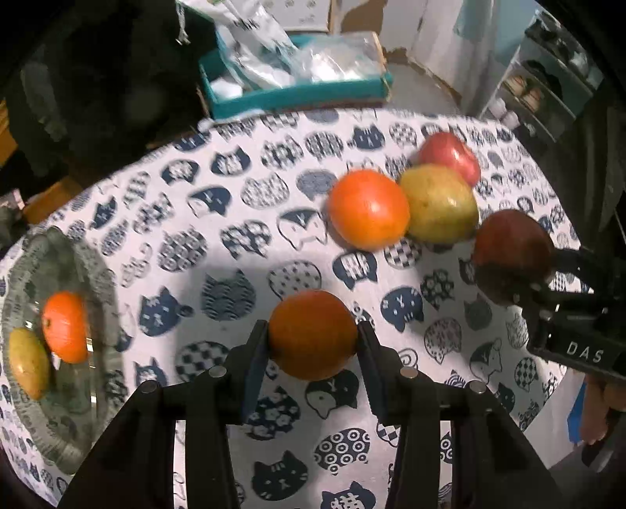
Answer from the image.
Prompt: I need the width of the orange at [313, 333]. Answer in cm.
Response: approx. 4.1 centimeters

Prompt: Which sits further from the lens, the yellow-green fruit at [442, 204] or the orange at [313, 333]?
Response: the yellow-green fruit

